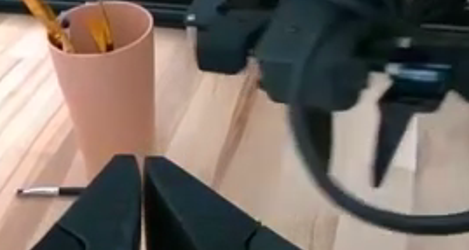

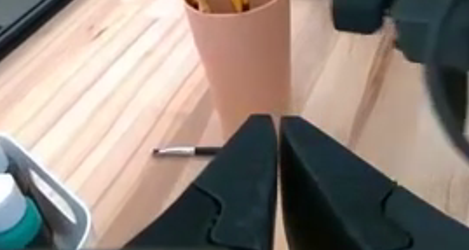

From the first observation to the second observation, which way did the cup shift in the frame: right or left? right
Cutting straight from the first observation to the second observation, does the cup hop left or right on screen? right
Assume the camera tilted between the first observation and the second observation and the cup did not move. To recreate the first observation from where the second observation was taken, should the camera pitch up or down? up
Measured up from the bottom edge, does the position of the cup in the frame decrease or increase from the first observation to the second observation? increase
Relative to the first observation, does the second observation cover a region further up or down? down
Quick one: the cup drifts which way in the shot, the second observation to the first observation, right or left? left
